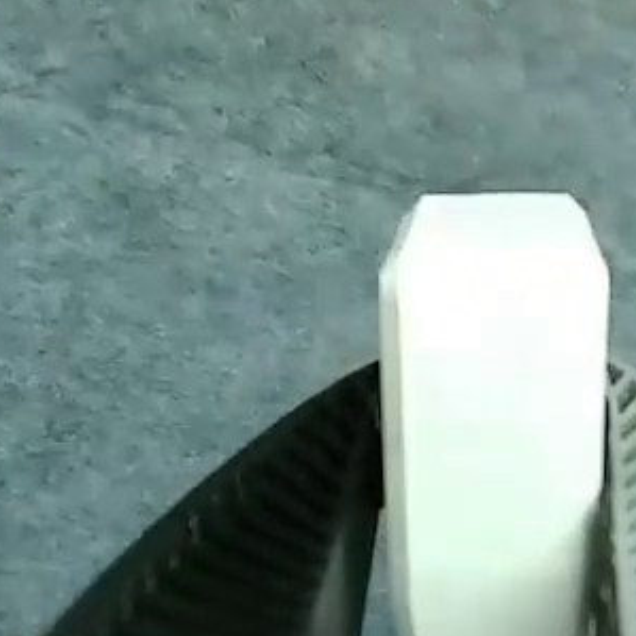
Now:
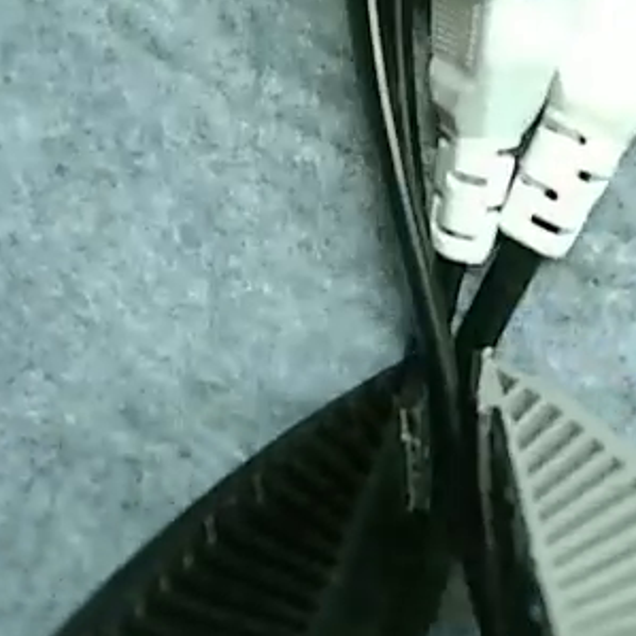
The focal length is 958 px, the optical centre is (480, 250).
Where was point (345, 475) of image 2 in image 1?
on the gripper
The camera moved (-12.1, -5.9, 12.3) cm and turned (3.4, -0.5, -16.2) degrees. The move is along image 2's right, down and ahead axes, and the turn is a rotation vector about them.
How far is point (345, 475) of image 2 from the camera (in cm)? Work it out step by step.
In image 1: it moves with the camera, so can't triangulate
Depth ≈ 10.3 cm
